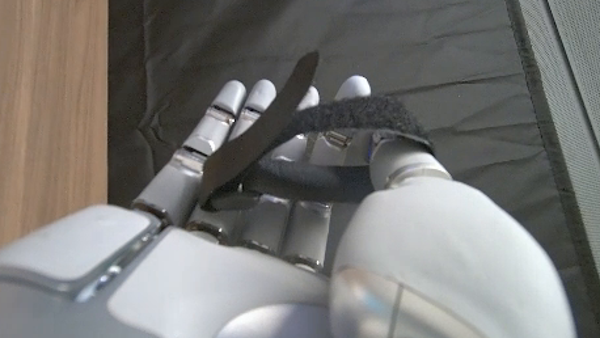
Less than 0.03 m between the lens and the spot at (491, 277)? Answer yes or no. no
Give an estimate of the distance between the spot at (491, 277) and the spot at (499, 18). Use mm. 777 mm
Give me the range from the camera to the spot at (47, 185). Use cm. 35.9 cm
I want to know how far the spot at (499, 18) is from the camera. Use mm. 650 mm
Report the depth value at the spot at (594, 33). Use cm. 115.6 cm
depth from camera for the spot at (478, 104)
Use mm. 603 mm
